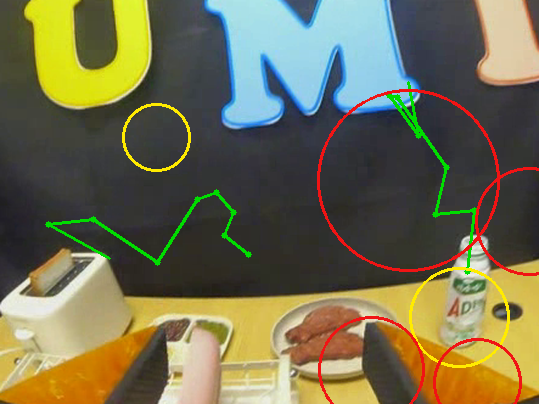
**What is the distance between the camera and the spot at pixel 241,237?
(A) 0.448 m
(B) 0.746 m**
B

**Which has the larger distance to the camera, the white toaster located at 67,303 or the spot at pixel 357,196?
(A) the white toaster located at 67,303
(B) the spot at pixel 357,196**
B

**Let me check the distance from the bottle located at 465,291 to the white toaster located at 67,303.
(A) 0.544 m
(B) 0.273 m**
A

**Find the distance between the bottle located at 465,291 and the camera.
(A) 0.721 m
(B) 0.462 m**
B

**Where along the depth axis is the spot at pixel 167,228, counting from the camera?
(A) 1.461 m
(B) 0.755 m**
B

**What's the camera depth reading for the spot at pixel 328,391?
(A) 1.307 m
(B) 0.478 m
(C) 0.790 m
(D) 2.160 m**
B

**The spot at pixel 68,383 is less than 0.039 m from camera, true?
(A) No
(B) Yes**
A

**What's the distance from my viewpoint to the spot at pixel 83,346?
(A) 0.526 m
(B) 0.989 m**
A

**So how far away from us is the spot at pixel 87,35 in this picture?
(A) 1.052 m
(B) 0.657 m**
B

